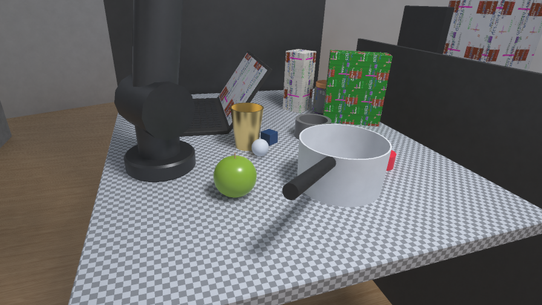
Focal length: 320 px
the cup @ x=246, y=124 observed depth (cm): 72.5
camera-to-surface at x=148, y=178 distance (cm): 60.9
less depth (the box @ x=356, y=86 vs the pot @ x=345, y=173): pot
the cup @ x=246, y=124 to the surface at x=366, y=163 dist (cm): 30.1
